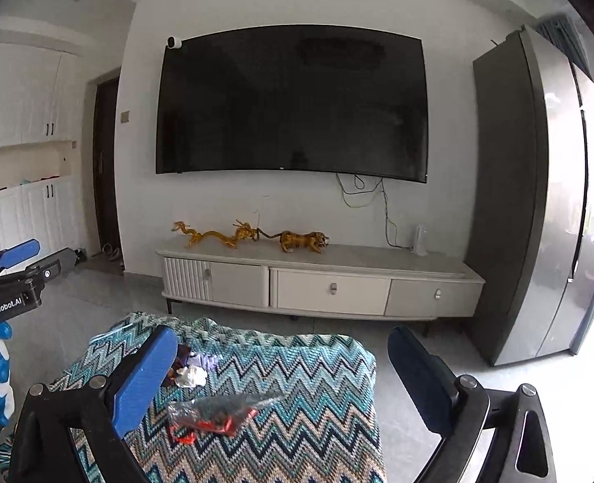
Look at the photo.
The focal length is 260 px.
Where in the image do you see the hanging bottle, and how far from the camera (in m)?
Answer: I can't tell, because I don't see any hanging bottle.
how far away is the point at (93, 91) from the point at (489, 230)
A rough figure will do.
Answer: 3.69 m.
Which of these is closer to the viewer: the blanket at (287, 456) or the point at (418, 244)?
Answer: The blanket at (287, 456).
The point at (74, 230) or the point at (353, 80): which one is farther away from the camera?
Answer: The point at (74, 230).
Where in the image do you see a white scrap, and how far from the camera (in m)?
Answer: (192, 377), 0.37 m
